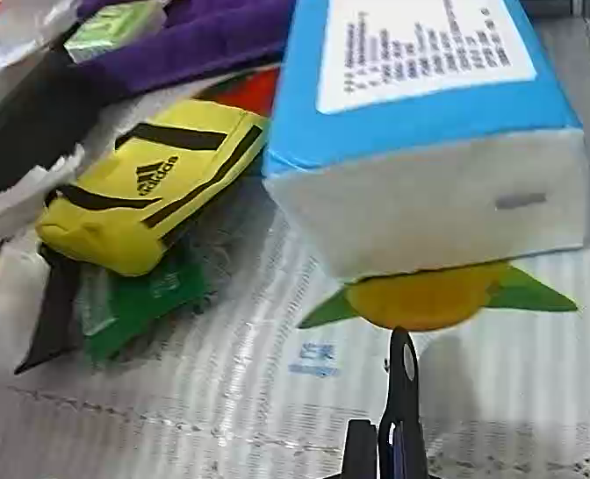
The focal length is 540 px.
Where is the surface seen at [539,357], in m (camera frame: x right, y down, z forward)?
(0.070, 0.033, 0.141)

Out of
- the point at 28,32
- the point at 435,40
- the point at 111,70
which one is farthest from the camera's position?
the point at 28,32

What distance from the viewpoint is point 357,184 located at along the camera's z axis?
0.147 m

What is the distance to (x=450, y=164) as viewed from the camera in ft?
0.454

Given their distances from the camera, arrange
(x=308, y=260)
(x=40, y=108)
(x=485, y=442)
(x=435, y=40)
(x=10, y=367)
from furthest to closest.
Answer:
(x=40, y=108)
(x=10, y=367)
(x=308, y=260)
(x=435, y=40)
(x=485, y=442)

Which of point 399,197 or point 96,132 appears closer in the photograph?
point 399,197

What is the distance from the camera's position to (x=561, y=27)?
0.240m

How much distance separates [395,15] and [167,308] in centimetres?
13.3

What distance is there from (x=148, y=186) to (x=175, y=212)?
22 millimetres

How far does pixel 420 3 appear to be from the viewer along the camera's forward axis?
18.0 cm

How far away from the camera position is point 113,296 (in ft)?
0.677

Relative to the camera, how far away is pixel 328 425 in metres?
0.153

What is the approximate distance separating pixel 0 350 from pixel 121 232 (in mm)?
108

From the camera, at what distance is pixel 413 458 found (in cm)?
9.6

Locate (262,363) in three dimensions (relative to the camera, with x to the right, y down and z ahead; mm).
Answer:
(-11, 41, 175)

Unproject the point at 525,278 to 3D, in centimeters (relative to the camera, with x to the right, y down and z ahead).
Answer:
(7.3, 1.2, 16.0)

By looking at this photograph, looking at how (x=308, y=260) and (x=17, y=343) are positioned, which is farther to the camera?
(x=17, y=343)

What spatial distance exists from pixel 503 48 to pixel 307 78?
2.45 inches

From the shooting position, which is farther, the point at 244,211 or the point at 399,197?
the point at 244,211

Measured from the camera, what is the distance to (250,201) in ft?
0.762

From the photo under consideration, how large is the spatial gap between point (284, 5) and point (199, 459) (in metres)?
0.229

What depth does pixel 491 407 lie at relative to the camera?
0.138 meters

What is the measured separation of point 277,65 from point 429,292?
0.619ft
